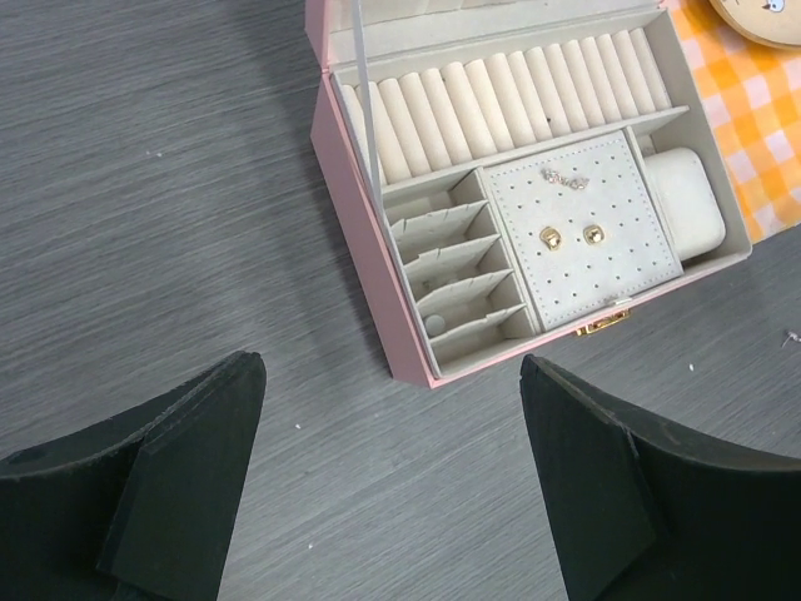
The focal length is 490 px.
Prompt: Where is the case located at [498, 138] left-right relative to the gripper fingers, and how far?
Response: Right 6.1 centimetres

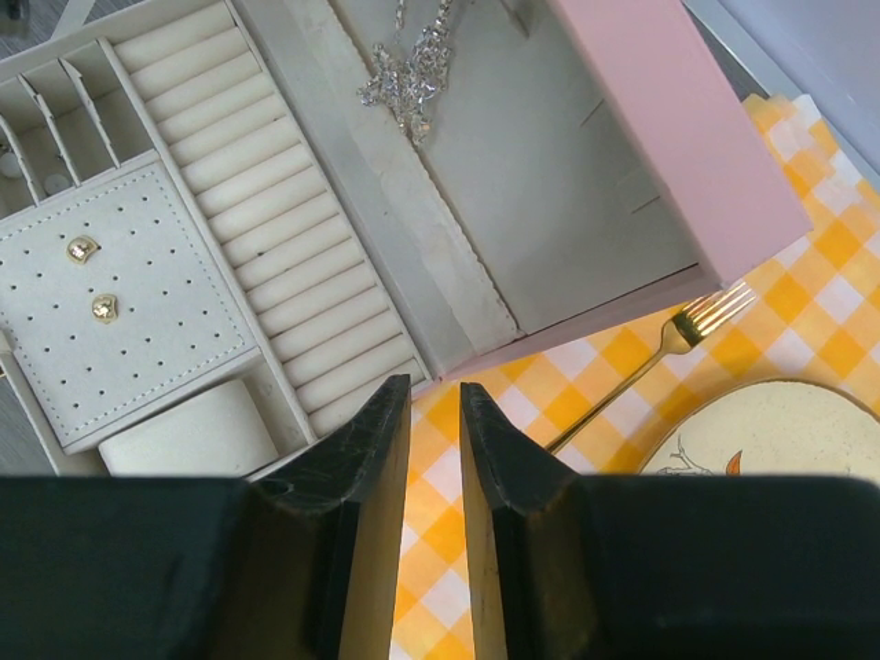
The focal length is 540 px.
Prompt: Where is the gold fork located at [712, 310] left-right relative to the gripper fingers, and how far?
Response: Right 17.5 centimetres

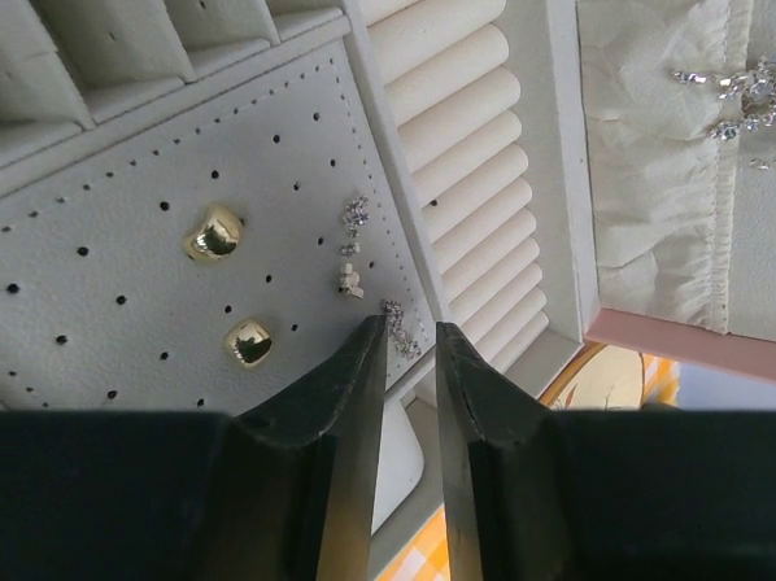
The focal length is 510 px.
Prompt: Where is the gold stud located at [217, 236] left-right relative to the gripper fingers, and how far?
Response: Left 3.9 centimetres

